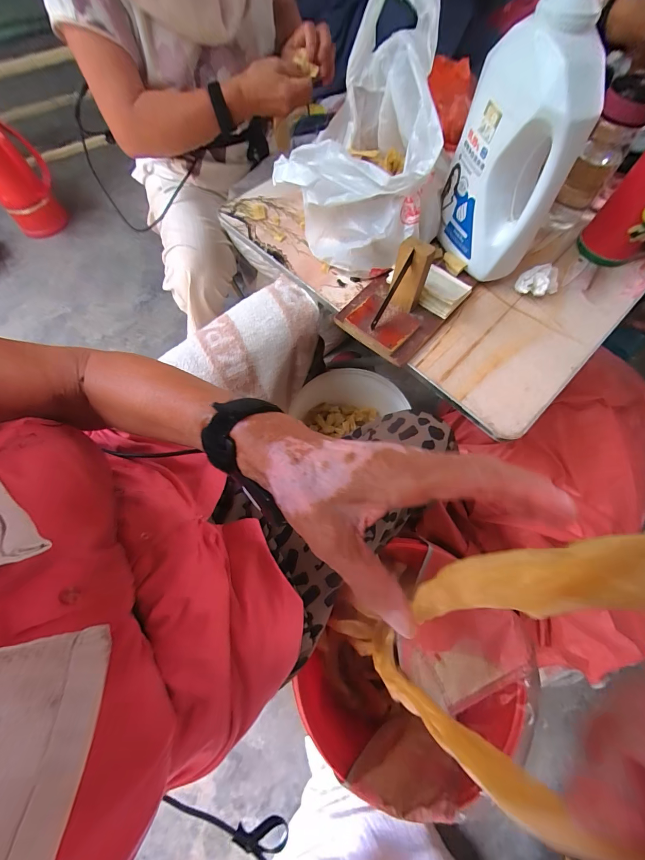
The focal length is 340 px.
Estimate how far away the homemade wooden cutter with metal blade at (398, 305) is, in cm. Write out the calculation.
Edge pixels: (435, 248), (352, 338)
True size ~ 15.6 cm
Size in pixels = sqrt((435 - 352)**2 + (338 - 248)**2) = 122 px
Depth = focal length * true size / size in pixels = 340 * 15.6 / 122 = 43.5 cm
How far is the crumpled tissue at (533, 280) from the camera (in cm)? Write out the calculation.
Edge pixels: (514, 283), (558, 283)
True size ~ 6.2 cm
Size in pixels = 558 - 514 = 44 px
Depth = focal length * true size / size in pixels = 340 * 6.2 / 44 = 47.9 cm
